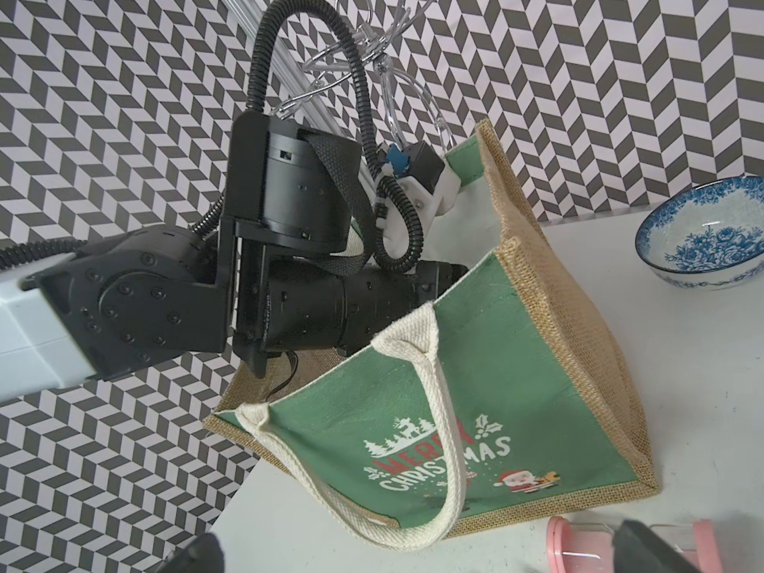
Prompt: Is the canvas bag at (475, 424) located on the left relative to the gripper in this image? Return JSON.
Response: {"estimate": false}

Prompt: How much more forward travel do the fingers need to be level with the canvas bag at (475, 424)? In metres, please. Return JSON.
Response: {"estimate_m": 0.140}

